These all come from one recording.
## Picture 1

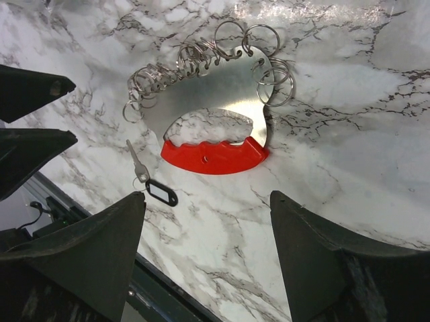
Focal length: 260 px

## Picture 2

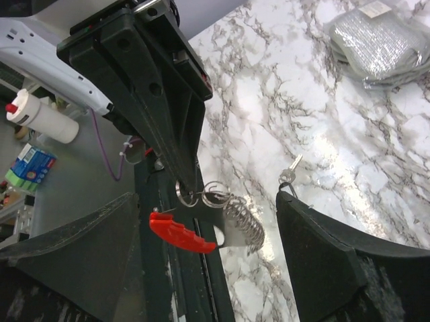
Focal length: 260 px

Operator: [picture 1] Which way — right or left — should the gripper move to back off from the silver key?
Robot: right
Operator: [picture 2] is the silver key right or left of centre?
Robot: right
